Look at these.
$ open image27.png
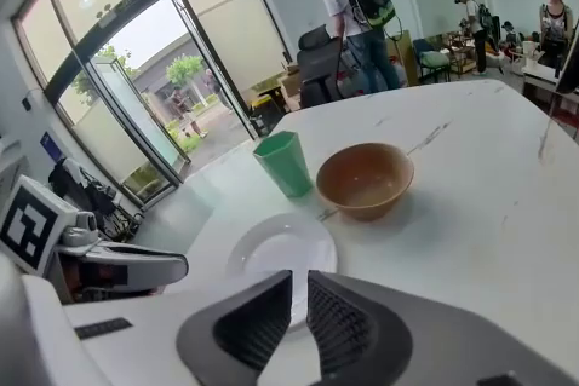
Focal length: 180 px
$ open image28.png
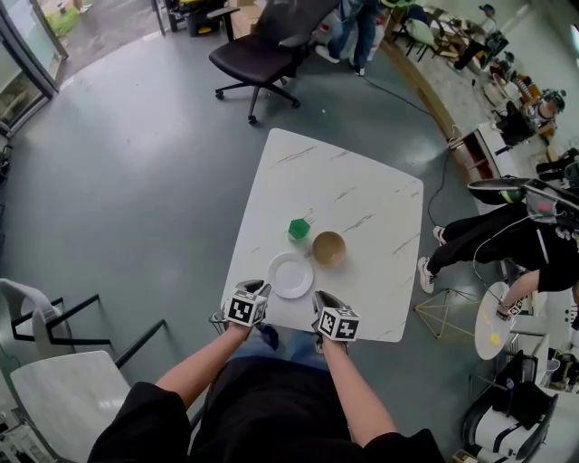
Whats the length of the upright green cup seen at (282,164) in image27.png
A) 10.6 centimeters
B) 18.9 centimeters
A
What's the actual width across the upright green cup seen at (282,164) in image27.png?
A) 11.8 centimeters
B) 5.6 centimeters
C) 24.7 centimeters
B
